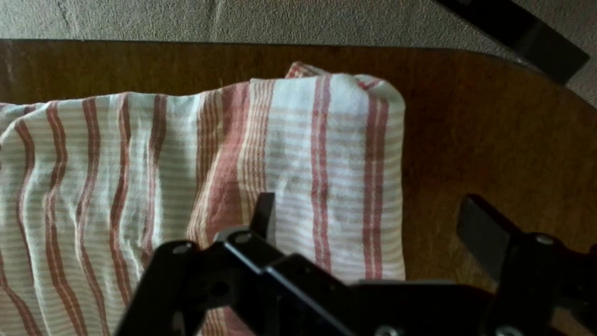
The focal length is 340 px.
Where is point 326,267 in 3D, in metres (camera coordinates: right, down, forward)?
(0.015, 0.057, 0.199)

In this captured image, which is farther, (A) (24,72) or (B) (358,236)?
(A) (24,72)

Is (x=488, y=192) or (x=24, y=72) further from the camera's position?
(x=24, y=72)

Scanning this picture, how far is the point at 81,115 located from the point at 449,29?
2.921 ft

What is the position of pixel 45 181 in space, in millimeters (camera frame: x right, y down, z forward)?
(-190, 9, 255)

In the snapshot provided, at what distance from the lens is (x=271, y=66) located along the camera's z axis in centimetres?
20.7

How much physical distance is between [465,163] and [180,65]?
0.185 metres

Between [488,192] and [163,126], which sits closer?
[488,192]

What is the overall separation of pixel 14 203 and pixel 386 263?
27.5 cm

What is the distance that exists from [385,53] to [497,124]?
71 mm

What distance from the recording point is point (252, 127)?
19.5 centimetres

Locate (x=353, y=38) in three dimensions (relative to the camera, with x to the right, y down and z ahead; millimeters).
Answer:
(144, -360, 939)

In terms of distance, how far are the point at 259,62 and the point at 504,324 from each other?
0.593 feet

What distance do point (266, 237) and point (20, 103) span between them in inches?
10.27

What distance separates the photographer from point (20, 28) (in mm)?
1219

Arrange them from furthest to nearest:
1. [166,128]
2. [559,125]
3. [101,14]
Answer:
1. [101,14]
2. [166,128]
3. [559,125]

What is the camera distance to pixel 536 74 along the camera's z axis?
0.565 ft

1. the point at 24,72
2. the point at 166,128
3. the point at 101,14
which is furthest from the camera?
the point at 101,14

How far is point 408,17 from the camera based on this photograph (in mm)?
894

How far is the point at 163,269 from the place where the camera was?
0.099 metres

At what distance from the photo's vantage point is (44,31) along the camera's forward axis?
119.6 centimetres

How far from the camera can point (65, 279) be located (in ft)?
0.852

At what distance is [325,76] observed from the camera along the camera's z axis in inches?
6.44
